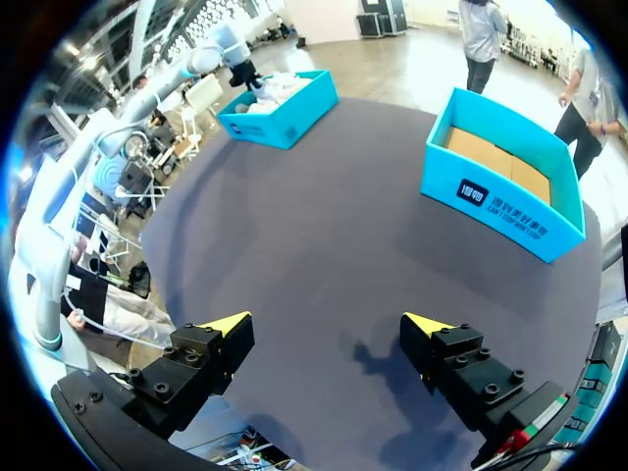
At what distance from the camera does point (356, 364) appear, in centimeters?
31.7
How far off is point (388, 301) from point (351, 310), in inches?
2.7
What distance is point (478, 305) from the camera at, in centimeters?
29.2
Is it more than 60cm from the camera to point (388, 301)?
No.
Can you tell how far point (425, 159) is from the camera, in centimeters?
32.1
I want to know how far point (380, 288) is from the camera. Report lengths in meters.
0.361
